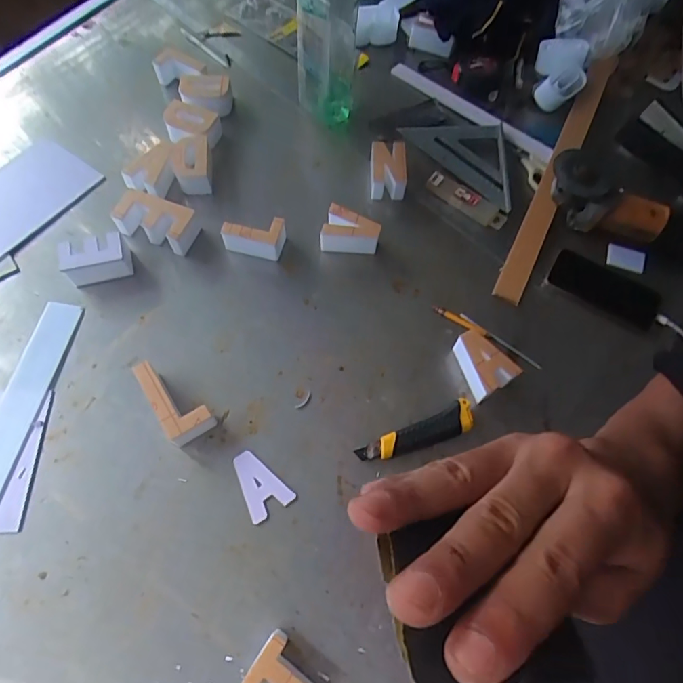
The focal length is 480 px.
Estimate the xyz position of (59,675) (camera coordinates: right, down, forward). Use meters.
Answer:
(-0.294, 0.349, 0.498)

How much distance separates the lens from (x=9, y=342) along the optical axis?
0.664 meters

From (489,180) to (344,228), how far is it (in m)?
0.273

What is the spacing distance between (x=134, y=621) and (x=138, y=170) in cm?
62.2

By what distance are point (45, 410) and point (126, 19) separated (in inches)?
34.94

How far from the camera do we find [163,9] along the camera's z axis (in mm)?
1043

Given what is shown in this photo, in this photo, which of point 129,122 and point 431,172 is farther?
point 129,122

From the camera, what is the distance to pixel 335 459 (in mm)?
605

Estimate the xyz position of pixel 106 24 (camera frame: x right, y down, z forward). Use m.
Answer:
(-0.497, -0.670, 1.006)

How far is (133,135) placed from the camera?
91.7 cm

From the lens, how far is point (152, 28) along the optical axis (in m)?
1.009

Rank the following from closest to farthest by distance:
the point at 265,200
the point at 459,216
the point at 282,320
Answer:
1. the point at 282,320
2. the point at 459,216
3. the point at 265,200

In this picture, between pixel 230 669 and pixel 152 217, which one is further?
pixel 152 217

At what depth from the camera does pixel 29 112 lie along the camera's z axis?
2.856 feet

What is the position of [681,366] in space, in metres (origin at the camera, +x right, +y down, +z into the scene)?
(0.479, 0.036, 0.673)

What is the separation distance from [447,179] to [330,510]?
1.786 feet

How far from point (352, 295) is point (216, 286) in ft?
0.661

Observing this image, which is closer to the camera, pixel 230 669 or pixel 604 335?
pixel 230 669

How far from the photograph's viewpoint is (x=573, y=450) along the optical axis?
0.620ft

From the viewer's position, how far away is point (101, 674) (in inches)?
19.69

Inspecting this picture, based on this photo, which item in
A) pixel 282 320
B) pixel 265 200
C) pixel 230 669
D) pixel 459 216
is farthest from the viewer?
pixel 265 200

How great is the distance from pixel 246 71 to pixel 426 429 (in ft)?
2.647

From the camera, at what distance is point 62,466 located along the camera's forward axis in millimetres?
595
